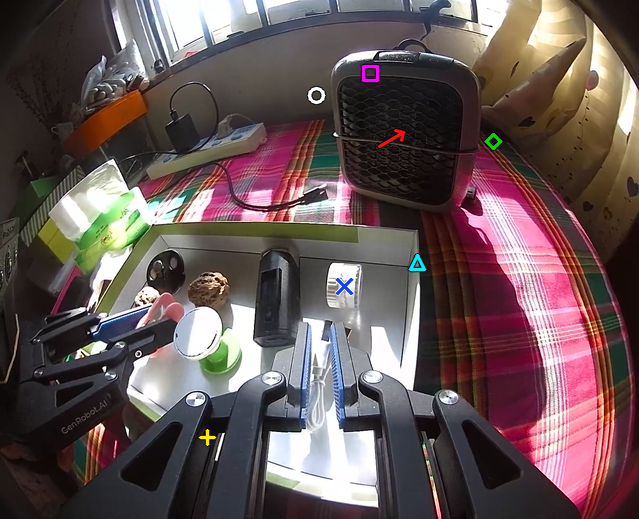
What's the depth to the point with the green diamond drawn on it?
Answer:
29 cm
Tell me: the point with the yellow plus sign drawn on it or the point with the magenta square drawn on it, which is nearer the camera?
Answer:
the point with the yellow plus sign drawn on it
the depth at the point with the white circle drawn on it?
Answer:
40 cm
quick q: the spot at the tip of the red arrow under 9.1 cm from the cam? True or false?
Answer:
false
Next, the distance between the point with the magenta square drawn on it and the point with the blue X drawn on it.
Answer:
14 cm
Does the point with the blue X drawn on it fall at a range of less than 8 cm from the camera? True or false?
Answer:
false
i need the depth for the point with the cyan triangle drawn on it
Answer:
13 cm
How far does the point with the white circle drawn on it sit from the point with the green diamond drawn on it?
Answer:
34 cm
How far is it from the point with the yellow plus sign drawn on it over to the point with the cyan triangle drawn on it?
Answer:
12 cm
